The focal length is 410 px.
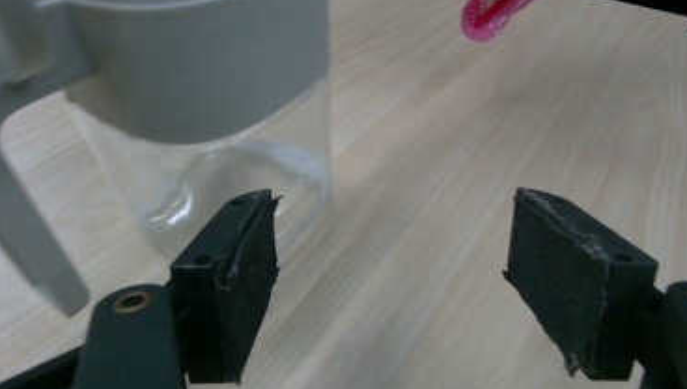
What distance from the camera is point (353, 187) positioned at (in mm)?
193

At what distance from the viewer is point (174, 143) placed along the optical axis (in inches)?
4.16

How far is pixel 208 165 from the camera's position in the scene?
0.202 meters

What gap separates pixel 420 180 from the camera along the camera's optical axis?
0.197 m

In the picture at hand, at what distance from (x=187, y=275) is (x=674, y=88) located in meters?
0.333

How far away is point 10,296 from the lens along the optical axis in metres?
0.153

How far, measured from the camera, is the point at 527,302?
0.302ft

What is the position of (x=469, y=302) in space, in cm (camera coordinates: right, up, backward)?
(4.8, -4.1, -15.2)

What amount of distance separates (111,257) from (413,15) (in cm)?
28.8

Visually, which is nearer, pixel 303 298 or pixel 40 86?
pixel 40 86

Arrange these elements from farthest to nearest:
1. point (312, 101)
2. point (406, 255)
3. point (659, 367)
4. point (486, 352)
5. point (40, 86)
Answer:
point (312, 101) → point (406, 255) → point (486, 352) → point (40, 86) → point (659, 367)

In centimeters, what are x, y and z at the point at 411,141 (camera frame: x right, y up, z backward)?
(3.7, 2.9, -21.9)

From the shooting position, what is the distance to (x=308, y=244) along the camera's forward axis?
0.557 feet

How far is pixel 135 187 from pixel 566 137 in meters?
0.228

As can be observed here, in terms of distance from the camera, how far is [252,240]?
8.3 cm

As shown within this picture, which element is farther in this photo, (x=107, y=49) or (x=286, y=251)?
(x=286, y=251)

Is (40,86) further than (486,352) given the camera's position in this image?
No

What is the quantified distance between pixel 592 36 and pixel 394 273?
29.2 centimetres

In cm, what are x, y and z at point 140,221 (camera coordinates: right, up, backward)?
(-8.7, -1.2, -17.8)

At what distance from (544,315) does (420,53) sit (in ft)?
0.795

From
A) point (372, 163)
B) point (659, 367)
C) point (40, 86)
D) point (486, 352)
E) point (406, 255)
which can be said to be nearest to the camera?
point (659, 367)

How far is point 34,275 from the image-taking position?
108mm

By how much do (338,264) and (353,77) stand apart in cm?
14.6
